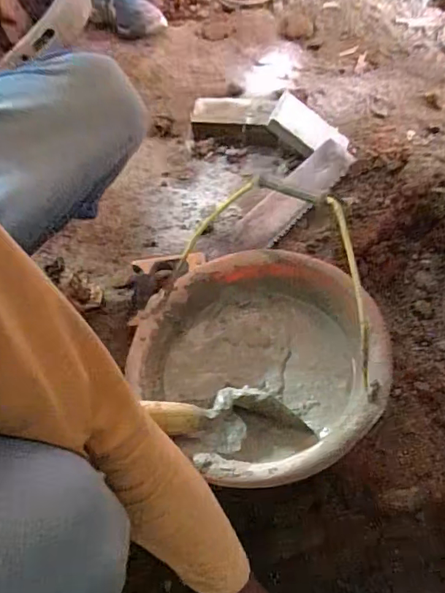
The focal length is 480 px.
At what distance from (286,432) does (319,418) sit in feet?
0.136

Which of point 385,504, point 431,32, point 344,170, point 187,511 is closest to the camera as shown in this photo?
point 187,511

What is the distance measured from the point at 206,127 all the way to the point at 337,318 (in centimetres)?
55.1

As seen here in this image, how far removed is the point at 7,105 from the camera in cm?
50.7

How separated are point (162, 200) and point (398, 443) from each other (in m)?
0.601

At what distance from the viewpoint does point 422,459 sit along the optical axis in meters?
0.618

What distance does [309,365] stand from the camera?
0.561 m

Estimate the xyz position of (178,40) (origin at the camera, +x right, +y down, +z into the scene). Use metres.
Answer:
(-0.093, -0.564, 1.197)

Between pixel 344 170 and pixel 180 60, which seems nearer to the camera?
pixel 344 170

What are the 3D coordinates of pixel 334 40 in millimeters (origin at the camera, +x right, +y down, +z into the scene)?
(260, -568, 1175)

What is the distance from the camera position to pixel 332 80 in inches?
43.85

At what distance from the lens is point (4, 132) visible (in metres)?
0.504

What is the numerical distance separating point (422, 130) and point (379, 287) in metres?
0.403

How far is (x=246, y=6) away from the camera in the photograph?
4.202ft

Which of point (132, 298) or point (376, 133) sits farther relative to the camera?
point (376, 133)

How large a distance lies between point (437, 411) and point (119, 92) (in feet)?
1.880

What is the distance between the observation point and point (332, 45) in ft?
3.830

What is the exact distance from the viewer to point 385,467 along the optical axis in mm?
615

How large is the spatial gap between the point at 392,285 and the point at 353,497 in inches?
13.97

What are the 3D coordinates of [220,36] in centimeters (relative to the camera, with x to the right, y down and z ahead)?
(0.1, -59.1, 122.6)

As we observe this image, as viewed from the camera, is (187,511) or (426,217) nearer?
(187,511)

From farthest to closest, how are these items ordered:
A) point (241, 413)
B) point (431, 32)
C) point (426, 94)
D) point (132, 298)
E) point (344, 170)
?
point (431, 32) → point (426, 94) → point (344, 170) → point (132, 298) → point (241, 413)

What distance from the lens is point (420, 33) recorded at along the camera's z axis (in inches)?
47.96
